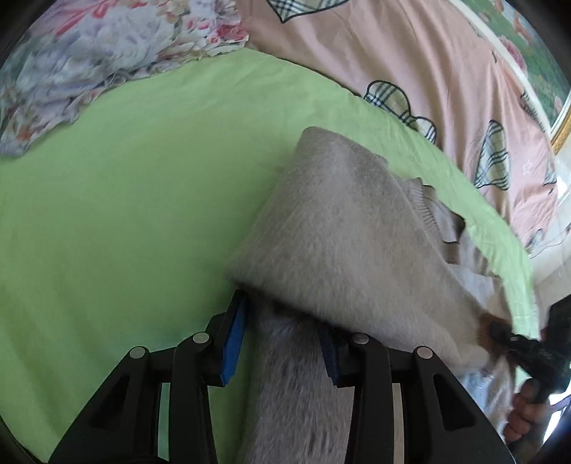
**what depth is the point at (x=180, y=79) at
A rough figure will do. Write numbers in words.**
two hundred nine millimetres

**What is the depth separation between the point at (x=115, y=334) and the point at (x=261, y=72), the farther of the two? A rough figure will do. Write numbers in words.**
one hundred eighty-two millimetres

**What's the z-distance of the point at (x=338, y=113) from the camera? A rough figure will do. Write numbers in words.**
two hundred seventy-four millimetres

